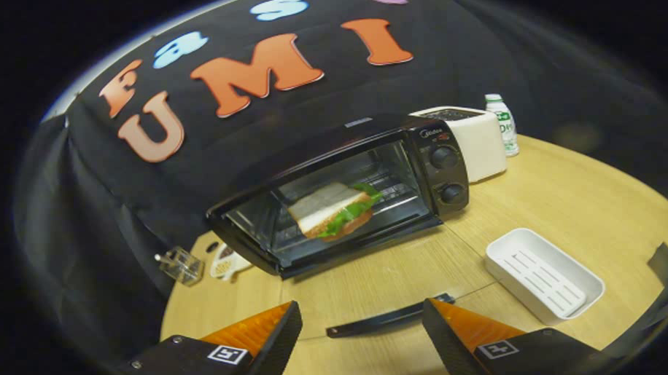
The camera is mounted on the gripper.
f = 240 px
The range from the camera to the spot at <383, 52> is 61cm.
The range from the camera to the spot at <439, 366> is 15cm.
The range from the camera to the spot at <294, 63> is 61cm.
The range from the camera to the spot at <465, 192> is 33cm.
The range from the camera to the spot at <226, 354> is 6cm.
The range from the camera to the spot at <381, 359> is 19cm.
